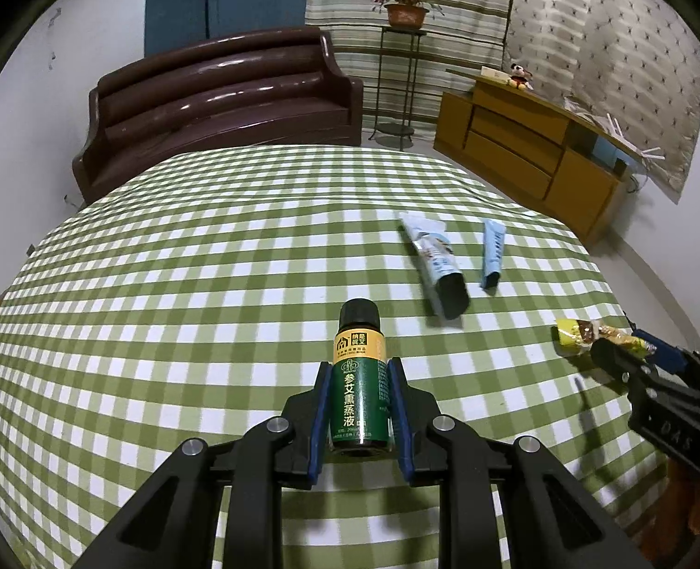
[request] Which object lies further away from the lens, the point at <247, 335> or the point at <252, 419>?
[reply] point at <247, 335>
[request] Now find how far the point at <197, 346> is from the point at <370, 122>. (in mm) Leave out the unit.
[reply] 2205
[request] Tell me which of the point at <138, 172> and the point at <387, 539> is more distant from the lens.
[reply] point at <138, 172>
